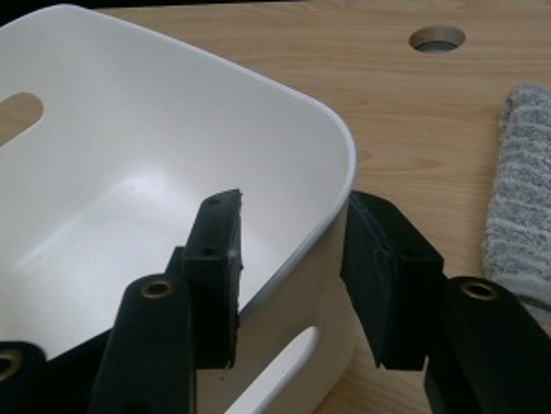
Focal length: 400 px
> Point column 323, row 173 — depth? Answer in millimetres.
179
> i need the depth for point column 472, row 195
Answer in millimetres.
275
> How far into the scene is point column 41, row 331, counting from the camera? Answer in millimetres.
240
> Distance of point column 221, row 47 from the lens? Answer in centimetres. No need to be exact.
47
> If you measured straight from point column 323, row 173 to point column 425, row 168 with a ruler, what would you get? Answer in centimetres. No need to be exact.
15
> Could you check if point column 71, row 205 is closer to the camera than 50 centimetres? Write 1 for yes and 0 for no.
1
